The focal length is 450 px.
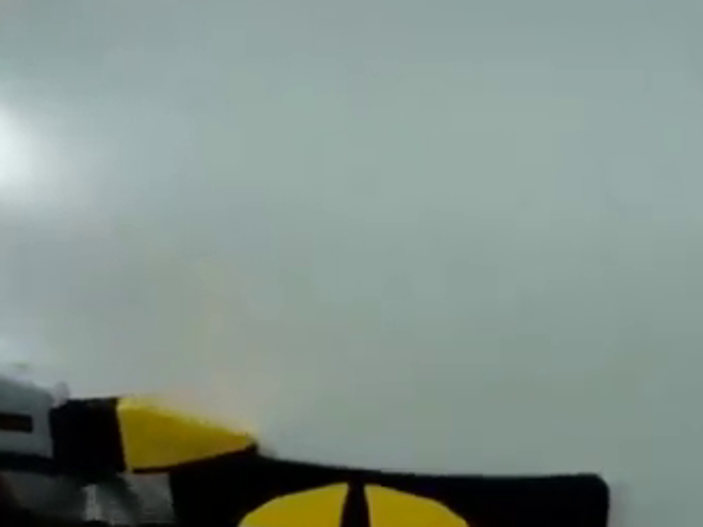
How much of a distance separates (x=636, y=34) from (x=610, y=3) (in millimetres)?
17

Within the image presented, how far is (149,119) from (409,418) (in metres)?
0.187

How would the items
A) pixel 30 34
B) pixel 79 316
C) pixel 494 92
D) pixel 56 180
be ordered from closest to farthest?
pixel 494 92, pixel 79 316, pixel 56 180, pixel 30 34

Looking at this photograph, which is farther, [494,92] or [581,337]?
[494,92]

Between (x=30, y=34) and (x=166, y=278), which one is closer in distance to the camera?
(x=166, y=278)

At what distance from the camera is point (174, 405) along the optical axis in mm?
169

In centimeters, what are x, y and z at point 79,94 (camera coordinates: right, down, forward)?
(-18.1, -11.4, 24.4)

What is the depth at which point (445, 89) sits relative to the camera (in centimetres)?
14.7

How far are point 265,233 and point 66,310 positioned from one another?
0.135 metres

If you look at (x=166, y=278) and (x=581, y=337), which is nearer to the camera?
(x=581, y=337)

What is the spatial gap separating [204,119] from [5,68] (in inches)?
14.30

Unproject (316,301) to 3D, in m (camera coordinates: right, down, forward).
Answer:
(-0.012, 0.013, 0.153)

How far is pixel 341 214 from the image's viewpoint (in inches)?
6.07

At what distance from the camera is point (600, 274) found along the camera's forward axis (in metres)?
0.119

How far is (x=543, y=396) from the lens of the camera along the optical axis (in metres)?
0.120

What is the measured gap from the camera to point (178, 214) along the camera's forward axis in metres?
0.184

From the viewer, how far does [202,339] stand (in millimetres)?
169

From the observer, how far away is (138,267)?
0.189 meters

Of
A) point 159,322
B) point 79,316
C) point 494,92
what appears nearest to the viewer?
point 494,92

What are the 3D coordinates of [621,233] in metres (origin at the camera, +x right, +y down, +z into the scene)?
(0.082, -0.009, 0.118)

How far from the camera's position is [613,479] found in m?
0.106

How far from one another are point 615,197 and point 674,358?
0.172 feet

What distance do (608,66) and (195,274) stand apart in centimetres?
17.5
